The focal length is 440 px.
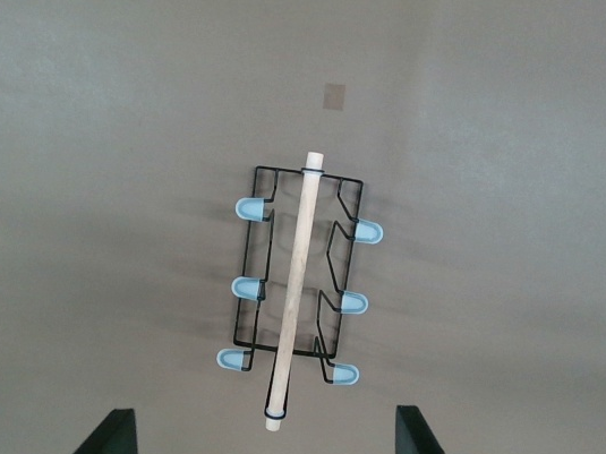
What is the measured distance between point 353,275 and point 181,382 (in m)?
0.268

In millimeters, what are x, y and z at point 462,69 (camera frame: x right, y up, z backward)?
(187, 184, -524)

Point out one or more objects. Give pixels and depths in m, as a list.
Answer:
- holder (295, 279): 0.398 m

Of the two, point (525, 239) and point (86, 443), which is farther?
point (525, 239)

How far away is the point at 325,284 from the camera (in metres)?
0.553

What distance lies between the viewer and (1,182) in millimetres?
542

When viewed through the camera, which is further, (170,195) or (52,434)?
(52,434)

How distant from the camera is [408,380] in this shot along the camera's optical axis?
566 mm

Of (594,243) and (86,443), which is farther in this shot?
(594,243)

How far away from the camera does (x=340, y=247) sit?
54.8 centimetres

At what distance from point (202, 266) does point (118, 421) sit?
42.3cm

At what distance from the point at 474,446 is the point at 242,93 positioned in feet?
1.793

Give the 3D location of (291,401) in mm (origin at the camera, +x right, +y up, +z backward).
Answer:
(-15, -232, -570)

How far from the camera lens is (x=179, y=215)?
54.5 centimetres

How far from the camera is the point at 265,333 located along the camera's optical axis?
560mm

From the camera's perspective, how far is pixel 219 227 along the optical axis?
0.546 meters

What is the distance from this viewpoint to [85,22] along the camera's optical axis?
52.2cm

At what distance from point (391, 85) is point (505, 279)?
278 mm
